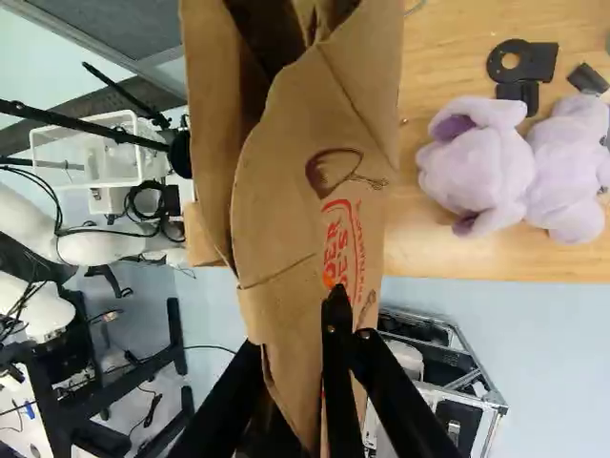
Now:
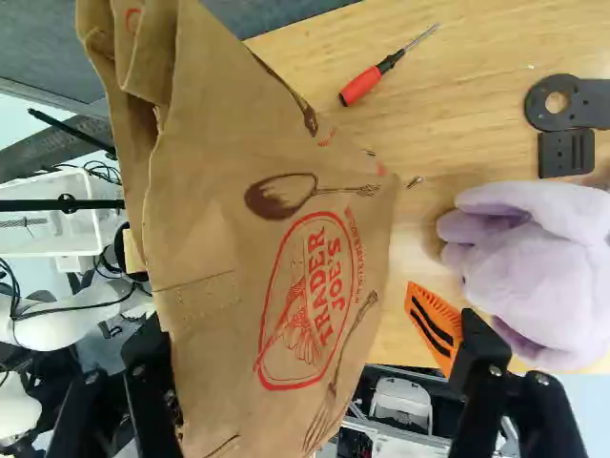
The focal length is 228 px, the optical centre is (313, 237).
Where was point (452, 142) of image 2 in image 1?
[431, 91]
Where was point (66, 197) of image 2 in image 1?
[118, 128]
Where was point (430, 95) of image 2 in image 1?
[416, 55]
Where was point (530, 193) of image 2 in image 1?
[469, 102]
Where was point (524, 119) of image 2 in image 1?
[486, 74]
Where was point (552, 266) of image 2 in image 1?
[476, 143]
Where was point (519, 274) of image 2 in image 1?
[457, 154]
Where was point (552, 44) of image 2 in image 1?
[510, 17]
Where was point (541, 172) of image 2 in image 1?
hidden
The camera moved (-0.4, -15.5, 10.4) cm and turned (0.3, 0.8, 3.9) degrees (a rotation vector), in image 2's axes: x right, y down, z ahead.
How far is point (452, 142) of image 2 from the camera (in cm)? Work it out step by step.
In image 1: (431, 91)
Lens distortion: small
Corrected for the turn = (431, 91) rotated by (-0.3, -0.8, -3.9) degrees = (417, 86)
Parallax in y = 86 - 142 = -56 px
Pixels from centre = 86 - 237 = -151 px
Depth = (focal length · move down - pixels from centre · move ahead) / parallax = (228 · (-15.5) - (-151) · 10.4) / (-56) = (-3534 - (-1570.4)) / (-56) = -1963.6 / (-56) = 35.1 cm
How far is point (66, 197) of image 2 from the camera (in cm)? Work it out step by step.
In image 1: (118, 128)
Lens distortion: too large to triangulate
Estimated depth ≈ 48.2 cm
